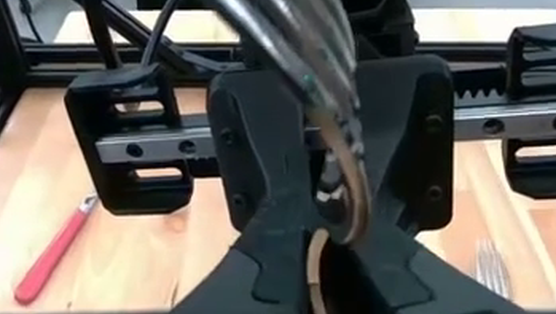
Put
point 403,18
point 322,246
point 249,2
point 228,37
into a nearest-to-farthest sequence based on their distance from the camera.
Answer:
point 249,2 < point 322,246 < point 403,18 < point 228,37

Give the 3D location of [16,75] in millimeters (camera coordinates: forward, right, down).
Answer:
(621, -326, -101)

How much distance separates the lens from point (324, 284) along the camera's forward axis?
0.09 meters

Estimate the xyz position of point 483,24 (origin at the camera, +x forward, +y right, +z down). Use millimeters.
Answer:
(755, 299, -193)

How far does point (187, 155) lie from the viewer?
7.14 inches

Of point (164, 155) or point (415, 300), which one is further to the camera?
point (164, 155)

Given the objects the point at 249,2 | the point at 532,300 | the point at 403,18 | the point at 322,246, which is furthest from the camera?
the point at 532,300

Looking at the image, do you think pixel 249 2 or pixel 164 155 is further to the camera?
pixel 164 155

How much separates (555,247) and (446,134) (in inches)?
15.82

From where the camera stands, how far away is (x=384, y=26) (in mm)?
171

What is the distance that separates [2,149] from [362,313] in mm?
592

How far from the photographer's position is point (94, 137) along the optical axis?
0.18 meters

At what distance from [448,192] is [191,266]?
0.34 meters

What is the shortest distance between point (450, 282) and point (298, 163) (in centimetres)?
7.1

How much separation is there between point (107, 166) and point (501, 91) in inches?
5.46

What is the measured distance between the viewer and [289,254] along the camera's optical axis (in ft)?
0.25

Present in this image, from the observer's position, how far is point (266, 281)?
0.219 feet

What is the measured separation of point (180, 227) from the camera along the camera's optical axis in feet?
1.63

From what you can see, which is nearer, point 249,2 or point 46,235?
point 249,2

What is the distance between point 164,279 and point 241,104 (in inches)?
13.39

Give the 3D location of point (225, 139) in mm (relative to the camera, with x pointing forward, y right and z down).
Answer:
(157, -16, -5)

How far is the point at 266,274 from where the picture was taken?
69mm

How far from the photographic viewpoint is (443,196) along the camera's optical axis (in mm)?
163
